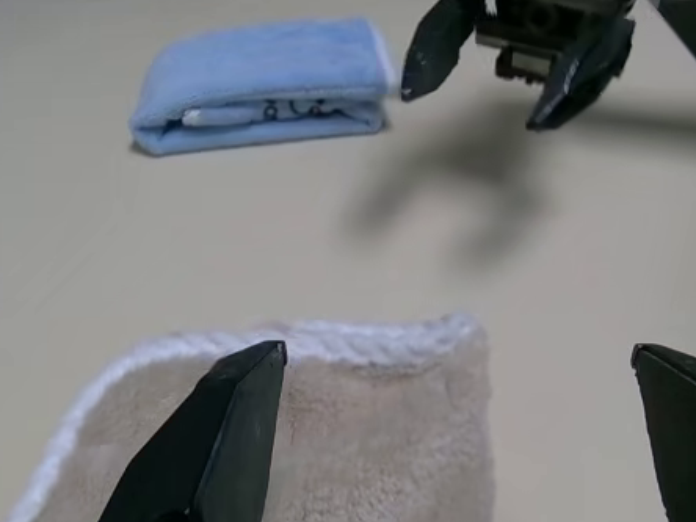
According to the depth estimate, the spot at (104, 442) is 8.5 in from the camera.
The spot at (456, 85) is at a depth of 18.7 in.
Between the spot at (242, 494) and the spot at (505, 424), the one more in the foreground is the spot at (242, 494).
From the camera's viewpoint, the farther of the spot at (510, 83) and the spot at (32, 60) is the spot at (32, 60).
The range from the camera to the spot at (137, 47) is 23.5 in.
